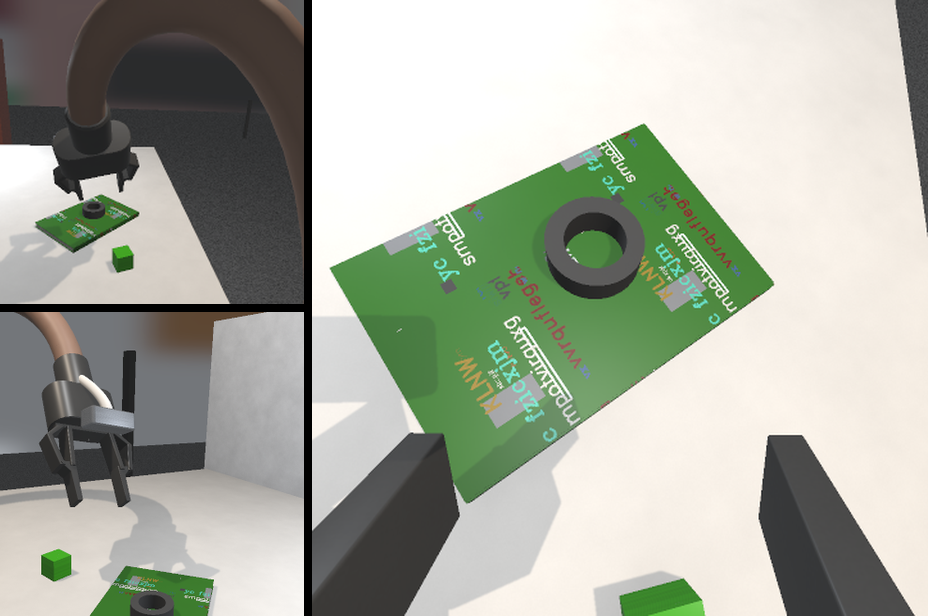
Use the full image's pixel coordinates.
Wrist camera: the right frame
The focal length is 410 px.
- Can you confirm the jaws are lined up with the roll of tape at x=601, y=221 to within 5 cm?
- yep
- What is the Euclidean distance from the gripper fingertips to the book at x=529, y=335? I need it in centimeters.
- 13.0 cm
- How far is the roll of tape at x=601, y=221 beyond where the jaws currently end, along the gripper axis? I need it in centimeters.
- 15.3 cm
